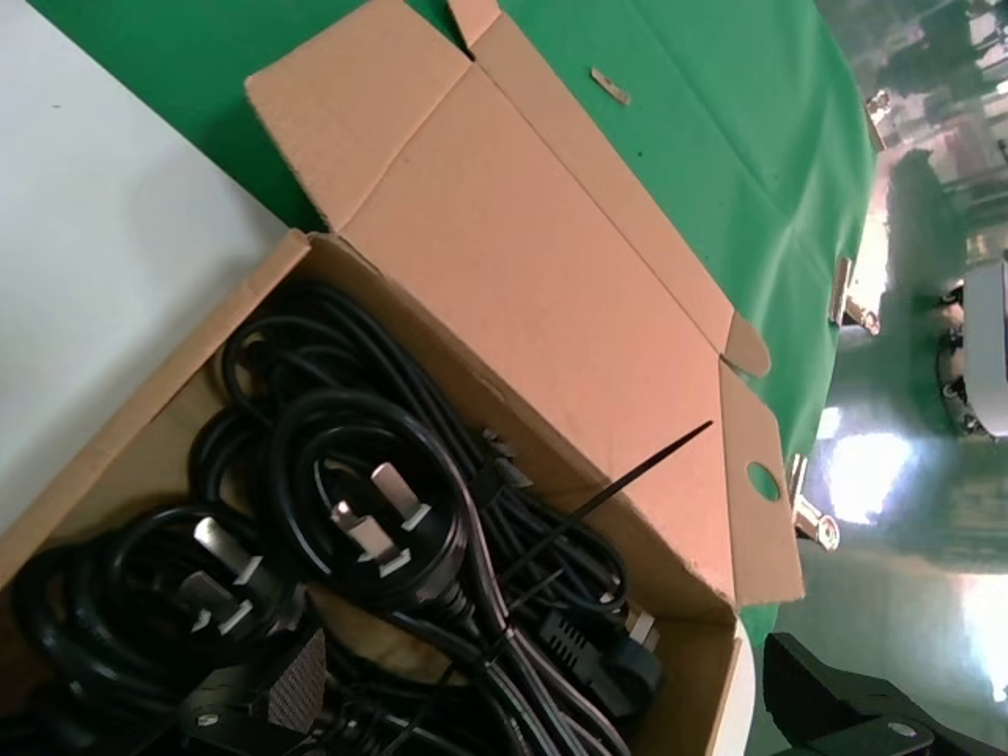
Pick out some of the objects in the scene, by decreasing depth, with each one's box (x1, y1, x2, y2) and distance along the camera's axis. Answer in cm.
- green table mat: [32, 0, 874, 454]; 48.3 cm
- open brown cardboard box: [0, 0, 802, 754]; 24.7 cm
- black power cord: [191, 282, 710, 756]; 19.1 cm
- black power cord: [0, 504, 302, 756]; 15.9 cm

